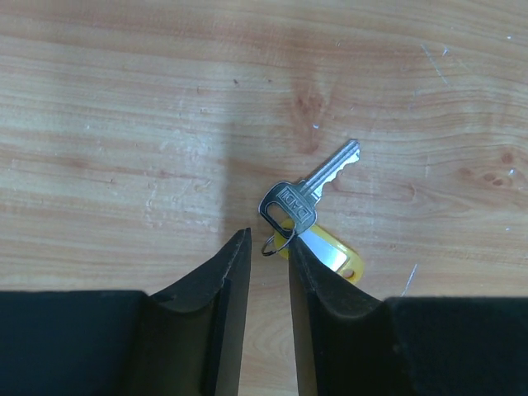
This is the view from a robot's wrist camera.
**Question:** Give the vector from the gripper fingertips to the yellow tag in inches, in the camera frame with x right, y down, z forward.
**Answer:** (1.4, 0.4, 0.2)

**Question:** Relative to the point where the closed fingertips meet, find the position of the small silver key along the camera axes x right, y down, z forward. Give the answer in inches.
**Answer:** (0.6, -0.7, -0.1)

